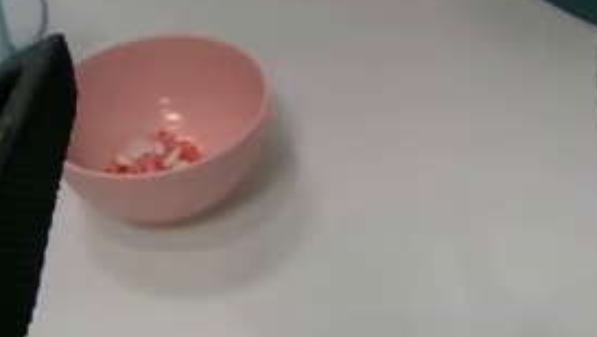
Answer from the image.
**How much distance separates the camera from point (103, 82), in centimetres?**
Around 48.8 centimetres.

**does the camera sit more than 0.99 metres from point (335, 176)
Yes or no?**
No.

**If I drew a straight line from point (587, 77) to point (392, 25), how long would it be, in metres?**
Around 0.172 metres.

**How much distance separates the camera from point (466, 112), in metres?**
Around 0.539 metres.

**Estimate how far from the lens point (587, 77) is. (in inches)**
Around 22.4 inches.

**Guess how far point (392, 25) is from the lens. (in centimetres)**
Around 63.7 centimetres.

